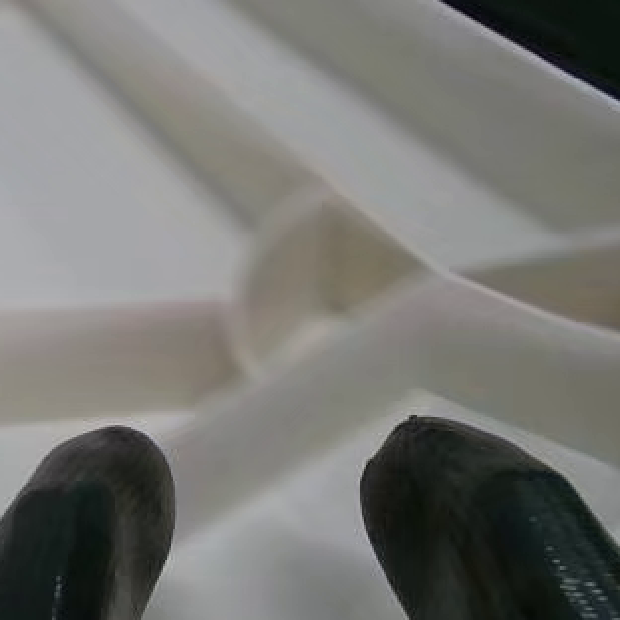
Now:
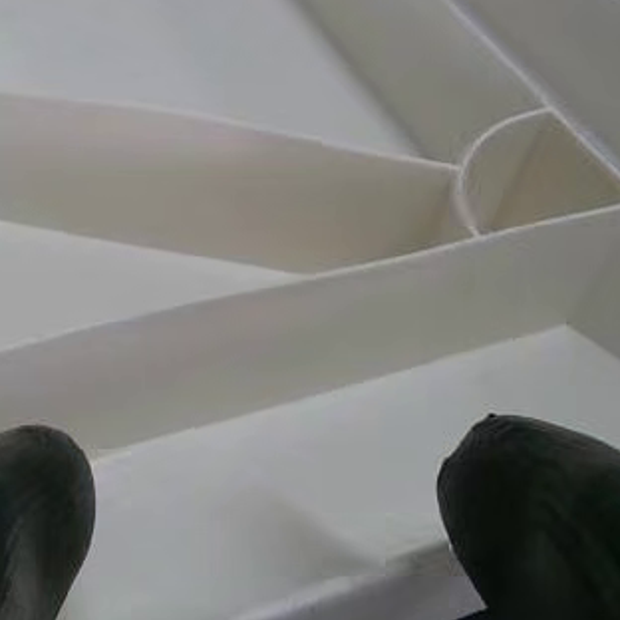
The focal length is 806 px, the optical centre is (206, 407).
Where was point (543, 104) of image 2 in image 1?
[326, 188]
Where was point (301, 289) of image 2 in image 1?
hidden
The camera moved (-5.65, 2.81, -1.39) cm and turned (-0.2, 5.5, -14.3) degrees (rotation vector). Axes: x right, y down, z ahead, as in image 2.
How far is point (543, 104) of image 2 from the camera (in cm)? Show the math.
In image 1: (326, 188)
Lens distortion: small
With the camera's turn undone = (326, 188) rotated by (0.2, -5.5, 14.3) degrees = (299, 214)
Parallax in x = 299 - 543 = -244 px
Pixels from centre = 299 - 206 = 93 px
Depth = (focal length × move right - pixels from centre × move ahead) / parallax = (806 × (-5.65) - 93 × (-1.39)) / (-244) = (-4553.9 - (-129.27)) / (-244) = -4424.63 / (-244) = 18.1 cm
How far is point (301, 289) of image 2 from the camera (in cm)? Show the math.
In image 1: hidden, so can't triangulate
Depth by eye ≈ 14.8 cm
